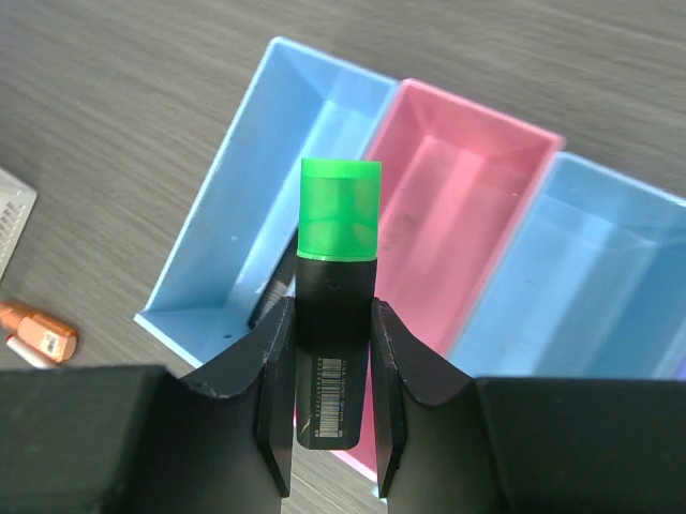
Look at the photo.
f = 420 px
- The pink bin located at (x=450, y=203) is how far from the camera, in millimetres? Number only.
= 249
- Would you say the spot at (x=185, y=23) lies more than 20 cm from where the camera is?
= yep
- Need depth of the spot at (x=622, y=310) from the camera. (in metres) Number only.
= 0.22
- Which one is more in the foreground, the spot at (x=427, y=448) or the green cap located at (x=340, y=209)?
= spot at (x=427, y=448)
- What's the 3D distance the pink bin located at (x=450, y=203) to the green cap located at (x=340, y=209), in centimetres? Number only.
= 14
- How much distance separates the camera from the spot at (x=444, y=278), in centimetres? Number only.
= 25
